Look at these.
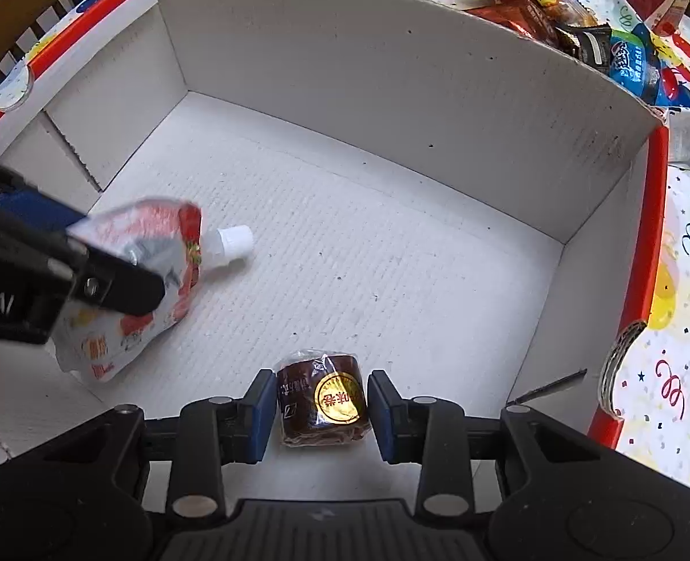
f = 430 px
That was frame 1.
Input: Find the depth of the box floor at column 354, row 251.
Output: 22.6 cm
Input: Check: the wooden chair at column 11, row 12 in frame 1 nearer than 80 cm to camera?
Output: Yes
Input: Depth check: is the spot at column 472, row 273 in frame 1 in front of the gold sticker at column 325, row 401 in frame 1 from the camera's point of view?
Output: No
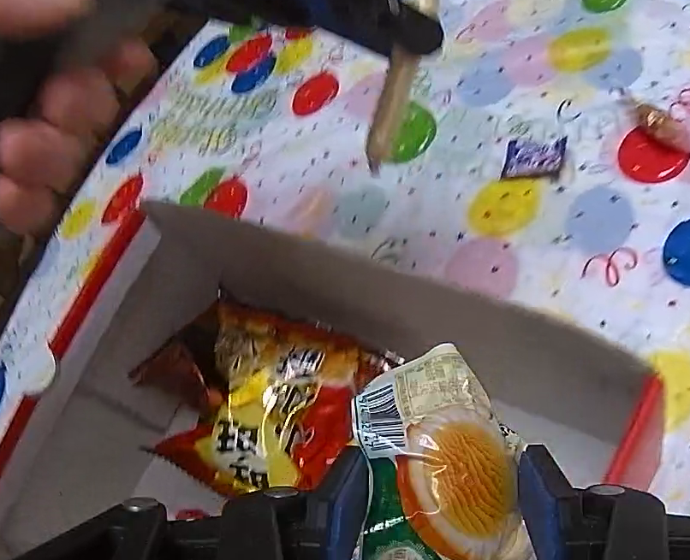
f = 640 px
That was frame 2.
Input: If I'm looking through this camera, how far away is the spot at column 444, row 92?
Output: 43.5 cm
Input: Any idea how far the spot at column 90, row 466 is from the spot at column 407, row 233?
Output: 23.7 cm
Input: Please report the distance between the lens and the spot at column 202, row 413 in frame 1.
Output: 8.6 cm
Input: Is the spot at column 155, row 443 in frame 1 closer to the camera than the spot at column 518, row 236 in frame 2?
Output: Yes
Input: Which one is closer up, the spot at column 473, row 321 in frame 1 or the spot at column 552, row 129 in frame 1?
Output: The spot at column 552, row 129 in frame 1
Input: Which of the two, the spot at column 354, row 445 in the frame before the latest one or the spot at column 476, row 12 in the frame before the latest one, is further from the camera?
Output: The spot at column 476, row 12 in the frame before the latest one
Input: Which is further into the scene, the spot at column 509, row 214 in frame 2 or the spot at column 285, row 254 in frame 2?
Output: The spot at column 509, row 214 in frame 2
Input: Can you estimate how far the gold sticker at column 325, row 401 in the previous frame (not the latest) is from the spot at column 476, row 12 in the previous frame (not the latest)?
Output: 27.4 cm
